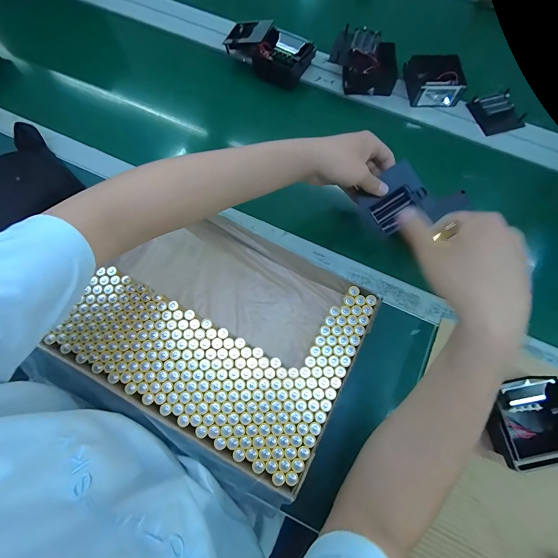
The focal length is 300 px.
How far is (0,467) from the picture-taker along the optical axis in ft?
0.614

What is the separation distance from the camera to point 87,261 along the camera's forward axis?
0.277 metres

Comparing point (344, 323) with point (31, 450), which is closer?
point (31, 450)

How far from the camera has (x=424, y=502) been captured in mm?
264

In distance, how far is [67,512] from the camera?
7.93 inches

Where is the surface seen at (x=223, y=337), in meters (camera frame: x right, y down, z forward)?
(-0.069, 0.072, 0.370)

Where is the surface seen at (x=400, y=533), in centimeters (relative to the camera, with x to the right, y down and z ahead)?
(10.9, 22.9, 26.9)

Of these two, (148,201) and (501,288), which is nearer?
(501,288)

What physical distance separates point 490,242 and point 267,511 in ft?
1.226

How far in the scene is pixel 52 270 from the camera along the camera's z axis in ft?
0.821

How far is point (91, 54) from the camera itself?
0.699 meters

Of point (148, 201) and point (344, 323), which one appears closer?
point (148, 201)

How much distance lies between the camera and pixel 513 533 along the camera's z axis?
0.365 metres

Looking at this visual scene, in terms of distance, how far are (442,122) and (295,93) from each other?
0.937ft

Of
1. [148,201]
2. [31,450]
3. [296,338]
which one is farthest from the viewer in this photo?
[296,338]

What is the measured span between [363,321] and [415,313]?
0.104 metres

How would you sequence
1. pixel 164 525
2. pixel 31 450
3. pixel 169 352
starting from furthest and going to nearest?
pixel 169 352, pixel 164 525, pixel 31 450

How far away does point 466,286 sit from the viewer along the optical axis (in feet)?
0.814

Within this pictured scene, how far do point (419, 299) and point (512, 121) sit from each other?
403 mm

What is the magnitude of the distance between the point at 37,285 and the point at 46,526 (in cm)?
16.5

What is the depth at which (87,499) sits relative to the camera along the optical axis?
227mm

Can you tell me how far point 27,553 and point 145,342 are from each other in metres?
0.221

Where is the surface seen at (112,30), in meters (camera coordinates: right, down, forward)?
(-0.364, -0.544, 0.654)
